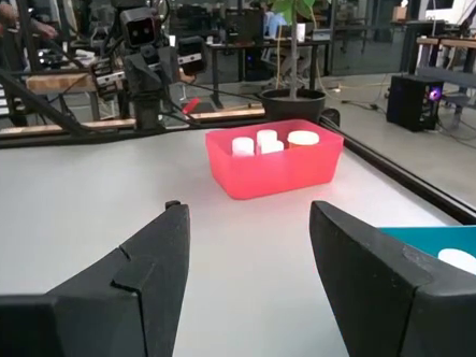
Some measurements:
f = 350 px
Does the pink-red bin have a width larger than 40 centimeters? no
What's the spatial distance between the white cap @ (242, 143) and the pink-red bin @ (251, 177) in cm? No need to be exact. 7 centimeters
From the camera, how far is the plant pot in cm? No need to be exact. 60 centimeters
